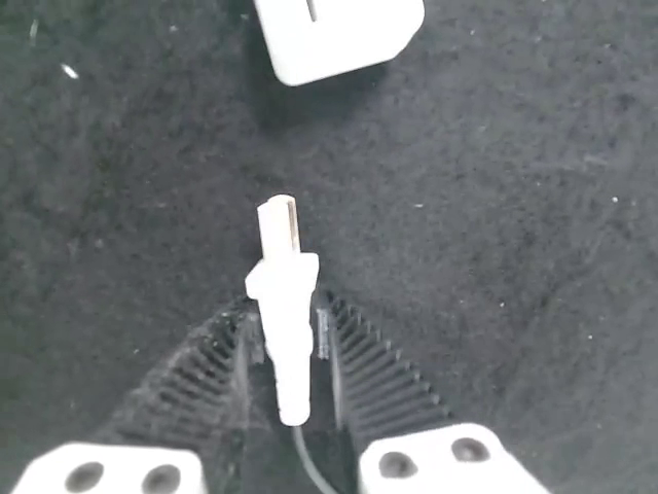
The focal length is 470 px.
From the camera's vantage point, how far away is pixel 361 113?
112 millimetres

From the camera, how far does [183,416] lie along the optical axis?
8.4 centimetres

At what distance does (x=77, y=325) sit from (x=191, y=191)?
4.4 cm

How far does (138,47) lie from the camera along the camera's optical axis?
0.342ft

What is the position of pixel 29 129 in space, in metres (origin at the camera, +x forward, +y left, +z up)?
(0.105, 0.066, 0.025)

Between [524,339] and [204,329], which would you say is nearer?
[204,329]

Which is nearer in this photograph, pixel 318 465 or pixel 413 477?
pixel 413 477

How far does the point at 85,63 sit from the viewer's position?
0.104 metres

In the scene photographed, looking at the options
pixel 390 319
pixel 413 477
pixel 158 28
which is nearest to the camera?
pixel 413 477

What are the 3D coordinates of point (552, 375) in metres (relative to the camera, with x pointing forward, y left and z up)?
(0.134, -0.065, -0.039)

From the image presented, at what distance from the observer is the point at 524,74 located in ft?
0.377

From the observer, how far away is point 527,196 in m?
0.122

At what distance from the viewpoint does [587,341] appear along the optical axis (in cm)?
13.3

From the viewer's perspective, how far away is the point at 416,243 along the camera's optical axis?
0.121 m

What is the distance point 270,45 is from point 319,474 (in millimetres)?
112

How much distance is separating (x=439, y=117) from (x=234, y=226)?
0.187 feet

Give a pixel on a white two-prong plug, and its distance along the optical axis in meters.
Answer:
(280, 272), 0.110 meters

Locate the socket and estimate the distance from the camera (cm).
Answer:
(334, 35), 8.8 cm

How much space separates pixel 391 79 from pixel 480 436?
79 mm
